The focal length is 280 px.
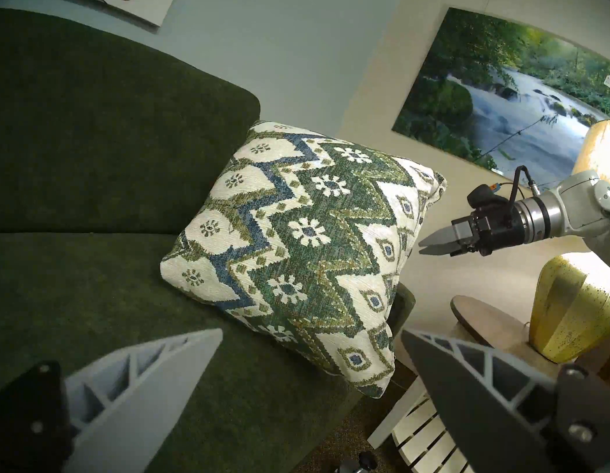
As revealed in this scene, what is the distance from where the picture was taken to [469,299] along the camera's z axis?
1028 mm

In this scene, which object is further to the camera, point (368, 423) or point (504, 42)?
point (504, 42)

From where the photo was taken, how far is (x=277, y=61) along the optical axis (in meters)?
1.254

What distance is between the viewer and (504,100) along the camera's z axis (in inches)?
49.65

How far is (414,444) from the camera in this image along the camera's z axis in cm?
89.2

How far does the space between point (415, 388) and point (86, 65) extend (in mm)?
1245

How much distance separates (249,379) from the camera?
372 millimetres

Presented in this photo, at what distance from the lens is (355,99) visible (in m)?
1.748

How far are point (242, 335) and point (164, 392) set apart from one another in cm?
38.5

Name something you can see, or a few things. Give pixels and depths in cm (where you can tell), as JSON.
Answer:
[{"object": "round wooden side table", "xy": [482, 322], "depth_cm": 82.5}, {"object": "pillow", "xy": [301, 249]}]

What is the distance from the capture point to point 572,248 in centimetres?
109.2

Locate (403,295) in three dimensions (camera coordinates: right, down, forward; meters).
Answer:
(0.245, 0.145, 0.682)

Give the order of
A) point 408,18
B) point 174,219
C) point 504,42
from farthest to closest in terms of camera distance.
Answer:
point 408,18 > point 504,42 > point 174,219

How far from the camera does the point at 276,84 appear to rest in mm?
1315

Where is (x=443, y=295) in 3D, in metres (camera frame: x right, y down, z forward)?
(0.746, 0.314, 1.449)

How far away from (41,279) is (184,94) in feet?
1.736

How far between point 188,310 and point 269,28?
121.4 cm
